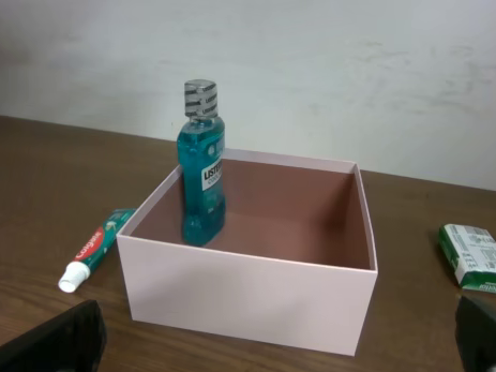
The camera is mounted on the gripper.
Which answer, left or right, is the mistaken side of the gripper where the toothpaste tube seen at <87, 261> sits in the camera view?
right
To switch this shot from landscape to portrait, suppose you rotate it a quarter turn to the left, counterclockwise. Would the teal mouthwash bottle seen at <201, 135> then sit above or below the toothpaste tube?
above
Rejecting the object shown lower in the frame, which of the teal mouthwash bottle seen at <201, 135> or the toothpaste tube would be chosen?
the teal mouthwash bottle
